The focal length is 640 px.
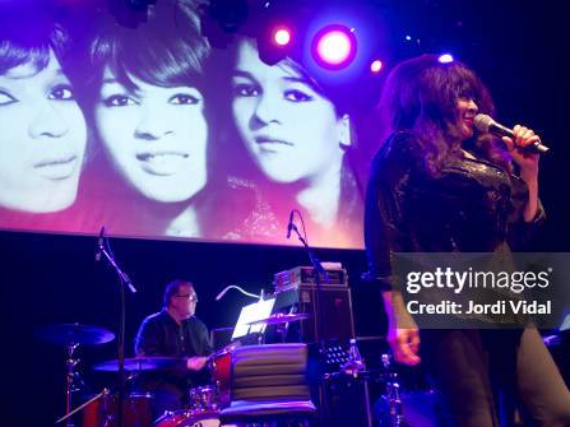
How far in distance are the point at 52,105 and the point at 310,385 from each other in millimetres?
3060

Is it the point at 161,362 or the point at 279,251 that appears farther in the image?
the point at 279,251

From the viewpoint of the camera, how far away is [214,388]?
4.90m

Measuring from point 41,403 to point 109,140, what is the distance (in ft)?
7.81

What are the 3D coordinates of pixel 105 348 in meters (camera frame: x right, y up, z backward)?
(-1.72, -1.29, -6.24)

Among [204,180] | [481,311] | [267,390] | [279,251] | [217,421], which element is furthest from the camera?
[279,251]

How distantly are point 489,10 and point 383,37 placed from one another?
119 cm

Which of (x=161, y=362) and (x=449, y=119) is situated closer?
(x=449, y=119)

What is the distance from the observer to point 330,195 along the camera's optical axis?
6.09 m

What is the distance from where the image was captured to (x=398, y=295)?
6.63ft

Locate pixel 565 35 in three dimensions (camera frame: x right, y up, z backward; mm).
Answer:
(3026, 1927, -6694)

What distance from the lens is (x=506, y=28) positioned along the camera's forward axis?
6825 millimetres

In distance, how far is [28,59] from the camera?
5.30 meters

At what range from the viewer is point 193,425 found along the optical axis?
463 cm

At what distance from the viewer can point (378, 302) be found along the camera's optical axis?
7.46m

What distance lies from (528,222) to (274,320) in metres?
2.67

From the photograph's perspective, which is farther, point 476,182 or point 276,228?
point 276,228

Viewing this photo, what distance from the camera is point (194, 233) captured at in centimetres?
550

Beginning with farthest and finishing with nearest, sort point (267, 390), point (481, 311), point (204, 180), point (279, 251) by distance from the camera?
point (279, 251) → point (204, 180) → point (267, 390) → point (481, 311)

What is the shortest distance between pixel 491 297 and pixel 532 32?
5666mm

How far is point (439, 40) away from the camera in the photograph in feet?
21.8

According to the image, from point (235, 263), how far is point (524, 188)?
488 centimetres

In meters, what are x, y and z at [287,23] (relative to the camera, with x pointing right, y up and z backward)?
(0.03, 1.84, -6.14)
